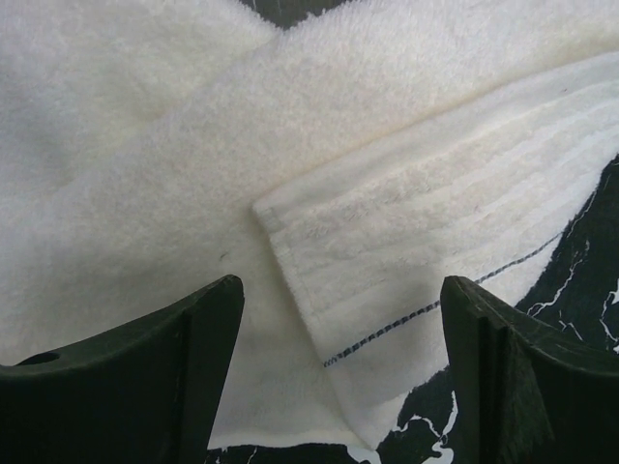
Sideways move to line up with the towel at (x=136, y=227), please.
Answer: Left: 7.0 centimeters.
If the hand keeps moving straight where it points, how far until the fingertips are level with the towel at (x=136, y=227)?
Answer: 1.3 centimeters.
